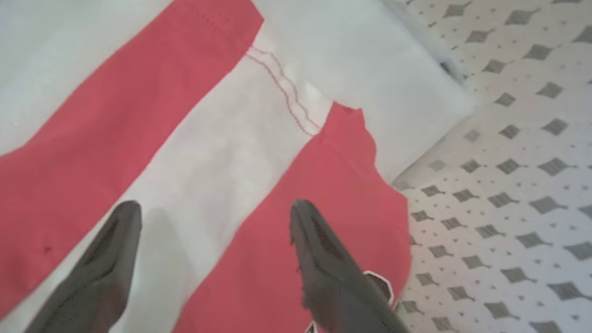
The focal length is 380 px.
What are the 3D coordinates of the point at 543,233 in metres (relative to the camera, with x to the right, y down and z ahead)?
(0.082, 0.022, 0.140)

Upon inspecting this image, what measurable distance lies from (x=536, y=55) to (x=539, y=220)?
5.6 centimetres

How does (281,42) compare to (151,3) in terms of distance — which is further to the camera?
(281,42)

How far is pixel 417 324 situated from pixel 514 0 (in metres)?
0.124

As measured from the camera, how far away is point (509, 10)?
13.2cm

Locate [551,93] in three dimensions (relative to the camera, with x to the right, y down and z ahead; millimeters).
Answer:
(85, -25, 142)

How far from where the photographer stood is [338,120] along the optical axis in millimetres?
175

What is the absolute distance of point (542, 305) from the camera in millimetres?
130

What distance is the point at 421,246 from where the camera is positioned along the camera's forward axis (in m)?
0.183

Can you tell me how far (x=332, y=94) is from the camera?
17.4 cm

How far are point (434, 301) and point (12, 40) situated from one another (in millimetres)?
190

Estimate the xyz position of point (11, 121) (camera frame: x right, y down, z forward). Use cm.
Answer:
(-10.3, -1.7, 12.0)

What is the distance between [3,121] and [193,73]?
0.073m

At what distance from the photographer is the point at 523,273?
0.461 ft

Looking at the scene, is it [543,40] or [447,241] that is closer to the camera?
[543,40]

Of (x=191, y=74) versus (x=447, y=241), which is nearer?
(x=191, y=74)

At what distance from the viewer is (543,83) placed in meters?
0.142

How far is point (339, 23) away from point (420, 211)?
0.095 meters

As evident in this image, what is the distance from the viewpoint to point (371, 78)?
0.173 metres

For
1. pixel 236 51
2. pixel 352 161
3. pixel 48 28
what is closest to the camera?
pixel 48 28

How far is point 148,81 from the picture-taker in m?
0.139

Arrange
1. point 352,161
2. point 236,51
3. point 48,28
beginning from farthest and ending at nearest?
point 352,161 > point 236,51 > point 48,28

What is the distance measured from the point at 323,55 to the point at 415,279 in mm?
107
